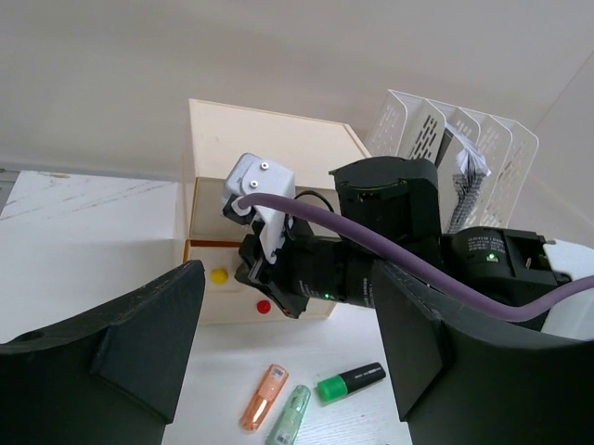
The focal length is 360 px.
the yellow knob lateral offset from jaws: left: 9 centimetres
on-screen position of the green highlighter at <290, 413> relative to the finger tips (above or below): below
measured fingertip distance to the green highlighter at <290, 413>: 34 centimetres
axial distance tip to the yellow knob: 14 centimetres
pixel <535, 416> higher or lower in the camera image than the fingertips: lower
